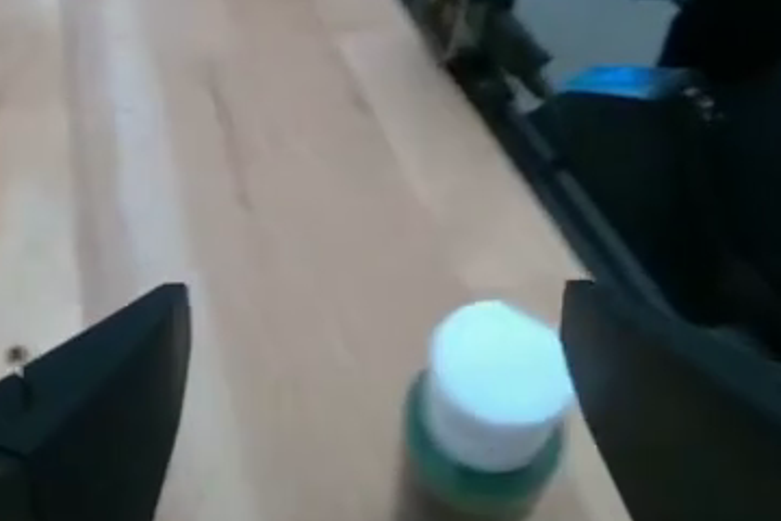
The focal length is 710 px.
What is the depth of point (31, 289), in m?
0.27
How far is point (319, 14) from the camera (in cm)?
38.7
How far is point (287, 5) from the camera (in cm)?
39.3
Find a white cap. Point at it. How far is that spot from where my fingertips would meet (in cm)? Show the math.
Where the fingertips would meet: pixel (372, 306), depth ≈ 11.0 cm
White cap: pixel (497, 402), depth ≈ 12.4 cm
Forward = object depth - fingertip depth = 12.4 - 11.0 = 1.4 cm
Right of the fingertips ≈ 2.3 cm
Down from the fingertips ≈ 2.0 cm
Distance = √(forward² + right² + down²) = √(1.4² + 2.3² + 2.0²) = 3.4 cm
